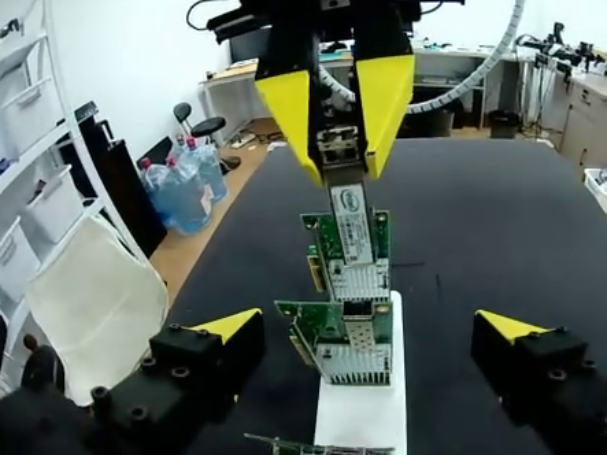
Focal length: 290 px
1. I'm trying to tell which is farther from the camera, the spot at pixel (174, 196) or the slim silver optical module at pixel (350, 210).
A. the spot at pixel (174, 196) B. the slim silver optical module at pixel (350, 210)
A
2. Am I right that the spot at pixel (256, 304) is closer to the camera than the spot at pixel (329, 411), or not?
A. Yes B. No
B
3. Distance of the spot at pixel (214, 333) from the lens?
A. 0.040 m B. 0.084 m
B
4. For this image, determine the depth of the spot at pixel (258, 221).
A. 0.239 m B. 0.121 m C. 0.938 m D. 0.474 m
D
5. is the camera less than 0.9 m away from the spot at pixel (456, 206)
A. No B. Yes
B
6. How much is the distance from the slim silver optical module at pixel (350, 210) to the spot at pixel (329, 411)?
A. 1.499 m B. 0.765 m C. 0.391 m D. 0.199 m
D
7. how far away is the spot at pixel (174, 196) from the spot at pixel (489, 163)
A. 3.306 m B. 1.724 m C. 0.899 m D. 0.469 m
B
